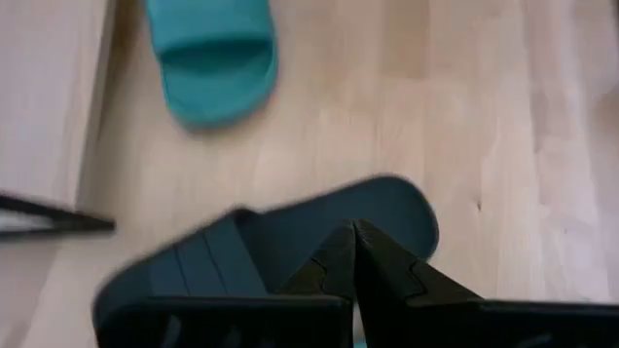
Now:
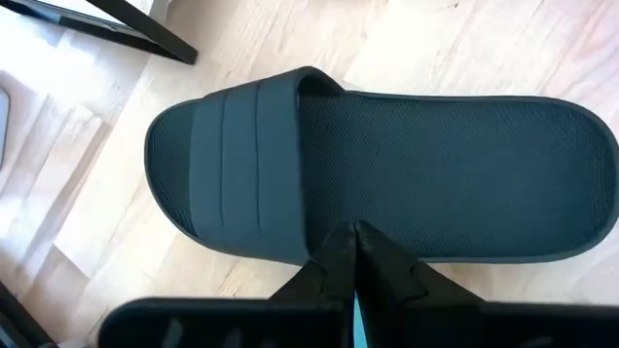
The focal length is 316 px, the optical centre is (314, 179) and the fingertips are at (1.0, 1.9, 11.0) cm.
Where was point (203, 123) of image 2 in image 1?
[161, 271]
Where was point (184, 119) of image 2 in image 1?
[142, 276]
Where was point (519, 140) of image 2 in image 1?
[374, 202]
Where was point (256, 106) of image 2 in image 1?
[208, 246]
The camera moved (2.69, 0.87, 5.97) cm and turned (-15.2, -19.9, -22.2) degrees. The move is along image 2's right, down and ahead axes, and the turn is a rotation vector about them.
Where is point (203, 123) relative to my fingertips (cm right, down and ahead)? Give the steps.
Match in image 1: (161, 271)
Lens distortion: small
With the camera's turn undone = (161, 271) rotated by (15.2, 19.9, 22.2) degrees = (276, 144)
Shift in x = 276 - 203 = 73 px
Pixels from centre = 276 - 314 = -38 px
Depth = (focal length * move right - pixels from centre * move ahead) / shift = (316 * 2.69 - (-38) * 5.97) / 73 = (850.04 - (-226.86)) / 73 = 1076.9 / 73 = 14.8 cm
Right of the camera = (x - centre x) * depth / focal length = (203 - 314) * 14.8 / 316 = -5.2 cm
Down from the camera = (y - centre y) * depth / focal length = (123 - 179) * 14.8 / 316 = -2.6 cm
Offset = (right, down, depth) - fingertips = (-5.2, -2.6, 14.8) - (1.0, 1.9, 11.0) = (-6.2, -4.5, 3.8) cm
Between the fingers? no
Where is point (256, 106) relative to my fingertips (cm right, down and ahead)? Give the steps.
Match in image 1: (208, 246)
Lens distortion: small
With the camera's turn undone = (208, 246) rotated by (15.2, 19.9, 22.2) degrees = (319, 139)
Shift in x = 319 - 256 = 63 px
Pixels from centre = 319 - 314 = 5 px
Depth = (focal length * move right - pixels from centre * move ahead) / shift = (316 * 2.69 - 5 * 5.97) / 63 = (850.04 - 29.85) / 63 = 820.19 / 63 = 13.0 cm
Right of the camera = (x - centre x) * depth / focal length = (256 - 314) * 13.0 / 316 = -2.4 cm
Down from the camera = (y - centre y) * depth / focal length = (106 - 179) * 13.0 / 316 = -3.0 cm
Offset = (right, down, depth) - fingertips = (-2.4, -3.0, 13.0) - (1.0, 1.9, 11.0) = (-3.4, -4.9, 2.0) cm
Between the fingers? no
